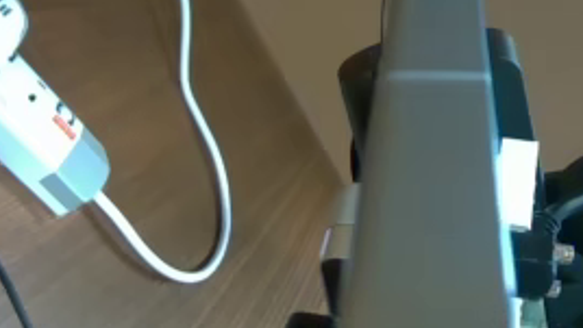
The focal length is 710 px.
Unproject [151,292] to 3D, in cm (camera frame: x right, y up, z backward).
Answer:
(-9.9, -9.5, -54.1)

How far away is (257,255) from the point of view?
2.258 feet

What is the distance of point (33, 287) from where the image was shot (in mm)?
458

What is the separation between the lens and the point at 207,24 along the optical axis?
2.631 feet

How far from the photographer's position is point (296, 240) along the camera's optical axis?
2.510 feet

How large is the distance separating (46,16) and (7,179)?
15.9 cm

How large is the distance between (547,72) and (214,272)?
46.6 centimetres

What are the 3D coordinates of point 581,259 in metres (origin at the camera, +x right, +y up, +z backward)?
(0.110, -0.036, -0.252)

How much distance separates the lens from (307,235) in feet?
2.60

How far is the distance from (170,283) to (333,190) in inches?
14.96

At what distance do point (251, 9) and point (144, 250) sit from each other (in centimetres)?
44.4

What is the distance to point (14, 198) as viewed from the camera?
476mm

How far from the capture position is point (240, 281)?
64.4cm

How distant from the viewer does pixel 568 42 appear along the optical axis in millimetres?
794

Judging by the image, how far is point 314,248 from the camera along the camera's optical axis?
79.1 centimetres

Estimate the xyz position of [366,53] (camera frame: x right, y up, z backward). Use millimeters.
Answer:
(30, 43, -278)
